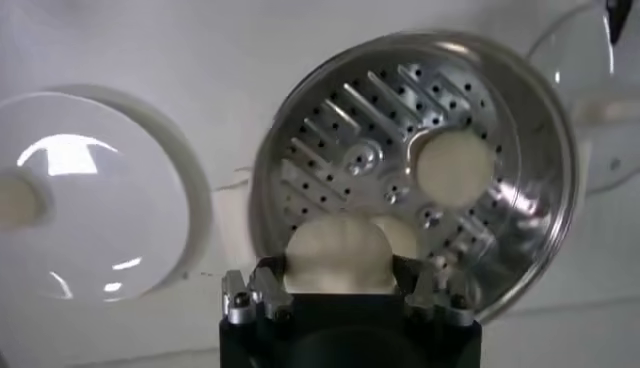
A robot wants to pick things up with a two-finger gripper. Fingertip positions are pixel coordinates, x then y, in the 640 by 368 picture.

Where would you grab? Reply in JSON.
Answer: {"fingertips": [[426, 202], [476, 129]]}

